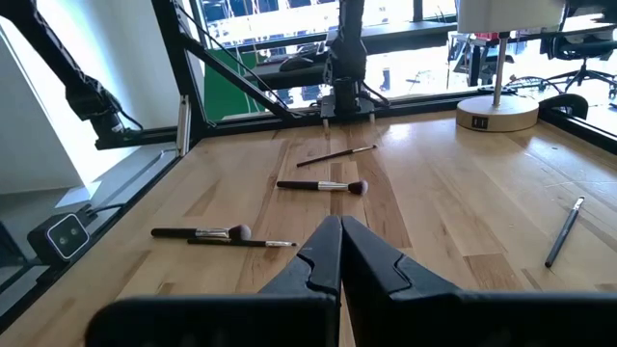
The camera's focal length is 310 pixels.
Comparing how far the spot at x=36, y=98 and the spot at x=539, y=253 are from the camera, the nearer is the spot at x=539, y=253.
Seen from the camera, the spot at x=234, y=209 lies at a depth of 45.3 cm.
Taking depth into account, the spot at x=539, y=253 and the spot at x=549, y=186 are 14.1 cm apart.
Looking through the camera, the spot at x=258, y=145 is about 67.8 cm away.
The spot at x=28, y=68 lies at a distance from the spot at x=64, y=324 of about 295.9 cm.
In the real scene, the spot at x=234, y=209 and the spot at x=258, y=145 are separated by 25.3 cm, point to point.
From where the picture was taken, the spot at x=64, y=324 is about 30.5 cm away.
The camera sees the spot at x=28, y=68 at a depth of 235.5 cm.
